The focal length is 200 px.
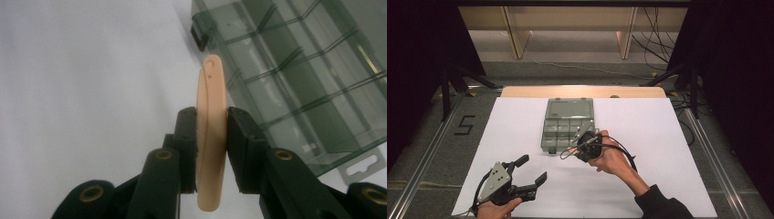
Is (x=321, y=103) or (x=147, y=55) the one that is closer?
(x=321, y=103)

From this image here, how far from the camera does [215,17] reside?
0.721 ft

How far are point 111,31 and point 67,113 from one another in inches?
3.69

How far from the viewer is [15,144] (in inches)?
6.77

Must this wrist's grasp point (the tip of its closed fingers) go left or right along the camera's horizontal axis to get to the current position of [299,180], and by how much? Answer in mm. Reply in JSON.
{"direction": "right", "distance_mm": 21}

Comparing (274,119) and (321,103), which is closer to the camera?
(321,103)

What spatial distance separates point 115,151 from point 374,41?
30.8cm

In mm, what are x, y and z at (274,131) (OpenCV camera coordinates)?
(78, 22, 191)

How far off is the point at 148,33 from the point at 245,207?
19.5cm

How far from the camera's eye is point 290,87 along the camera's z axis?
0.203 meters

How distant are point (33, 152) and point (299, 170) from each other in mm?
205

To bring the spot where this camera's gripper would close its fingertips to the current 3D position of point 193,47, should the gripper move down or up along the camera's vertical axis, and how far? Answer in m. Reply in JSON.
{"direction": "up", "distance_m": 0.072}

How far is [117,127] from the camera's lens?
183 mm

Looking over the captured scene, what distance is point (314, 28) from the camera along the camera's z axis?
0.740 ft

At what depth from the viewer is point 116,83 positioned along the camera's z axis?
0.193 m

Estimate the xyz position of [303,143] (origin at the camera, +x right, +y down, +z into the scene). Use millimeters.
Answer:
(107, 32, 191)

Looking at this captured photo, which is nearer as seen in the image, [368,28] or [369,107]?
[369,107]

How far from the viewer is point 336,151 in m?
0.174

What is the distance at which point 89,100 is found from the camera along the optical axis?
0.187 m

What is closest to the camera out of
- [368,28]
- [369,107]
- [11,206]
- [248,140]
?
[248,140]

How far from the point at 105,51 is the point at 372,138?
0.261 meters

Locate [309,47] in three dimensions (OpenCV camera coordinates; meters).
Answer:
(0.131, -0.069, 0.221)

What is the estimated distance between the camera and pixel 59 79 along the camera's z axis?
18.9 cm

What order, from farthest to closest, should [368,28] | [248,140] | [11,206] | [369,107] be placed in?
[368,28], [369,107], [11,206], [248,140]

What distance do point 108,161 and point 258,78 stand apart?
0.542ft

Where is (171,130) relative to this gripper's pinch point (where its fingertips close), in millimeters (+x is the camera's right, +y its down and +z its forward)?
(-29, 13, 73)

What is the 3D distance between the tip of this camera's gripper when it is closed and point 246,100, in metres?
0.063
